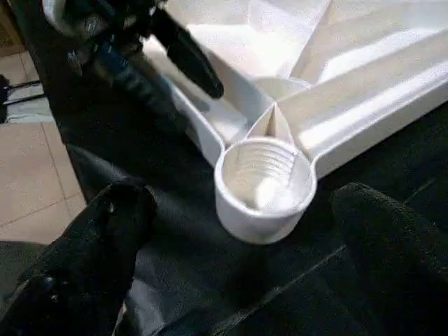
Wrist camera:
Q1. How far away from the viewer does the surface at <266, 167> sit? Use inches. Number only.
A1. 7.0

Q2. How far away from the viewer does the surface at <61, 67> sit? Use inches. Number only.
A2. 11.6

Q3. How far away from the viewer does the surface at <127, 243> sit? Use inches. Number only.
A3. 3.0

